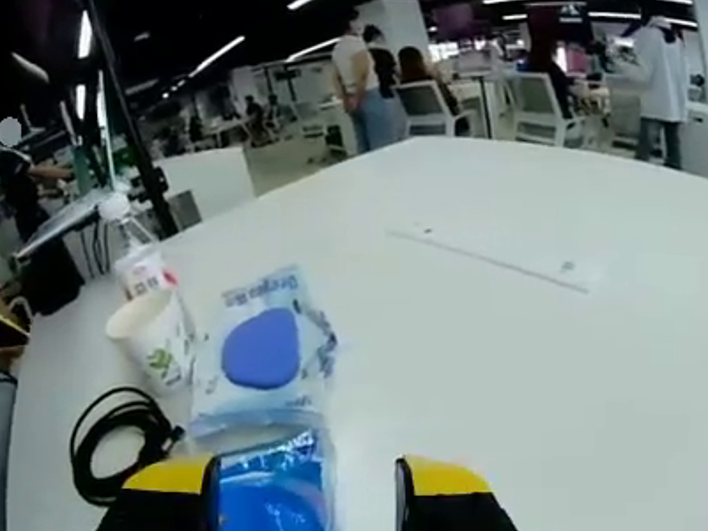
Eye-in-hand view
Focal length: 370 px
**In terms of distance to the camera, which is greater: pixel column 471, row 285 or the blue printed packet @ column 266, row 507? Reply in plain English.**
For pixel column 471, row 285 versus the blue printed packet @ column 266, row 507, the deeper object is pixel column 471, row 285.

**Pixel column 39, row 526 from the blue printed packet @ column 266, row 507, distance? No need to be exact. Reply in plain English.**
The blue printed packet @ column 266, row 507 lies at a distance from pixel column 39, row 526 of about 0.22 metres.

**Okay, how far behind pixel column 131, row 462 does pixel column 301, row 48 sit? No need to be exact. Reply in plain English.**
The depth of pixel column 301, row 48 minus the depth of pixel column 131, row 462 comes out to 4.90 metres.

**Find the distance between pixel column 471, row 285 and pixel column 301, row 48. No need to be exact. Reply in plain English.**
Between pixel column 471, row 285 and pixel column 301, row 48, the distance is 5.94 metres.

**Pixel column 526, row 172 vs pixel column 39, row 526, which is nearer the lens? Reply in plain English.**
Of pixel column 526, row 172 and pixel column 39, row 526, the shallower in depth is pixel column 39, row 526.

